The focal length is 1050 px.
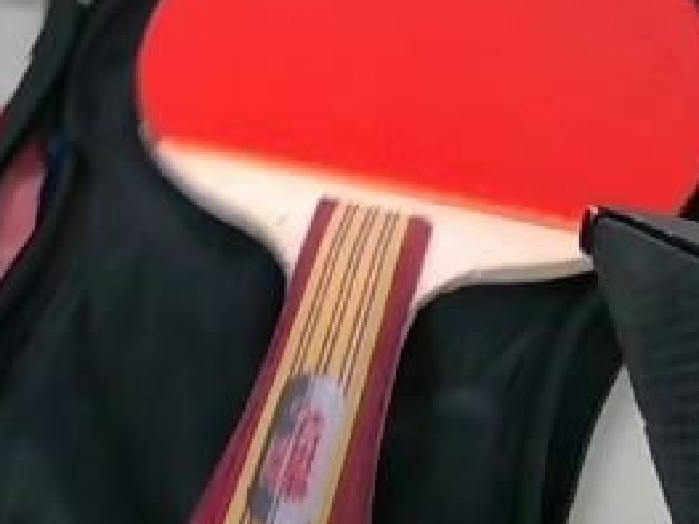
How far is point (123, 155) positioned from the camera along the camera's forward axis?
258 millimetres

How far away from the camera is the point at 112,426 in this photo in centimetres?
21.0

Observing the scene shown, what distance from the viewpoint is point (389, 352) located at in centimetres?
21.9

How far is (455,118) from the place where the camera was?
0.909 feet

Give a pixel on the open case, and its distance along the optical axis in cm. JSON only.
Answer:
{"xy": [107, 400], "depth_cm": 21.4}

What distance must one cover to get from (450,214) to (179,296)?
6.6 centimetres

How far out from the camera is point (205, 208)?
250 millimetres

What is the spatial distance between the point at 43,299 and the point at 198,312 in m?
0.035

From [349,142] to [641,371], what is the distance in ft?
0.554

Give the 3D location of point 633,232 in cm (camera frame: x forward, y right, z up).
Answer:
(10.5, 2.6, 0.3)

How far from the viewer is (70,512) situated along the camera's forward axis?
199 millimetres

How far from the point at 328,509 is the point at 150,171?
101 millimetres

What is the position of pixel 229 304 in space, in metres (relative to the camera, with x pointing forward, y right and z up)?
(0.231, -0.026, -0.009)

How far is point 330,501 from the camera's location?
19.5cm

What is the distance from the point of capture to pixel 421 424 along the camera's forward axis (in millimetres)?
216

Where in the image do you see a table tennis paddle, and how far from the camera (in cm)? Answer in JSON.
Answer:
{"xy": [429, 134], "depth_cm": 27.2}
